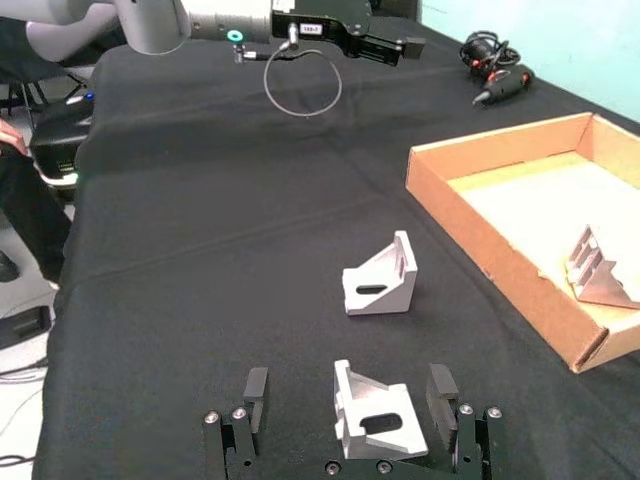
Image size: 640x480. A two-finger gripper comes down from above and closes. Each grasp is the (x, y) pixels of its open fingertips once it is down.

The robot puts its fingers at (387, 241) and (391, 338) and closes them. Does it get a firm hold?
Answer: Yes

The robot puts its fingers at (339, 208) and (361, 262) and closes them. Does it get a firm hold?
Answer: No

